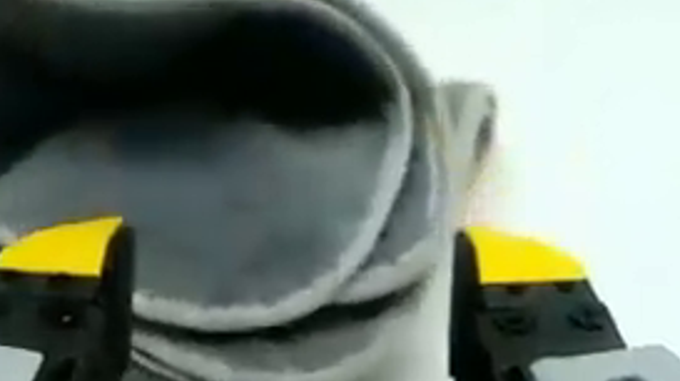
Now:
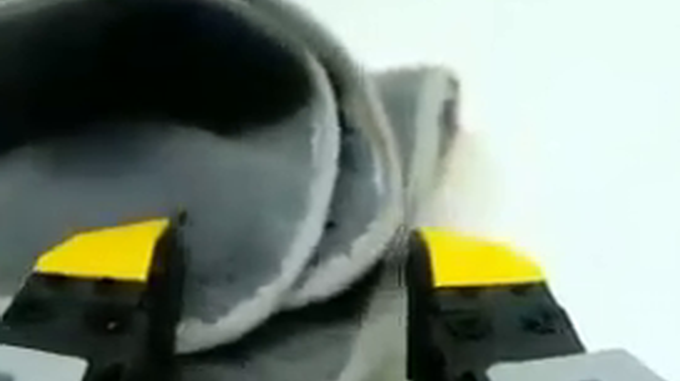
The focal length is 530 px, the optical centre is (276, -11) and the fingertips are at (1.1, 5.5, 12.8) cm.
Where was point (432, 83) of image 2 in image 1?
[473, 98]
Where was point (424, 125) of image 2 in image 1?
[463, 136]
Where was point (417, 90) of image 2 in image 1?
[460, 103]
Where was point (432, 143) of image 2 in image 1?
[468, 153]
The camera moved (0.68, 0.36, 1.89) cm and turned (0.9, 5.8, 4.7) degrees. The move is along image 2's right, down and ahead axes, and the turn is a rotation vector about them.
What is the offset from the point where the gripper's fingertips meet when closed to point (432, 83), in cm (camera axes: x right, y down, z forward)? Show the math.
Match in image 1: (473, 98)
Lens distortion: too large to triangulate
Depth by eye ≈ 17.2 cm
Right of the camera ≈ 5.3 cm
Down from the camera ≈ 3.2 cm
From the fingertips = (right, down, depth) - fingertips = (5.3, 3.2, 17.2) - (1.1, 5.5, 12.8) = (4.2, -2.3, 4.4) cm
Would the fingertips close on that exact spot? no
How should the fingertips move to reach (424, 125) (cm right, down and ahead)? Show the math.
Match in image 1: (463, 136)
Lens distortion: too large to triangulate
Depth by eye ≈ 15.6 cm
Right of the camera ≈ 4.6 cm
Down from the camera ≈ 4.2 cm
From the fingertips = (right, down, depth) - fingertips = (4.6, 4.2, 15.6) - (1.1, 5.5, 12.8) = (3.5, -1.3, 2.8) cm
Would the fingertips close on that exact spot? no
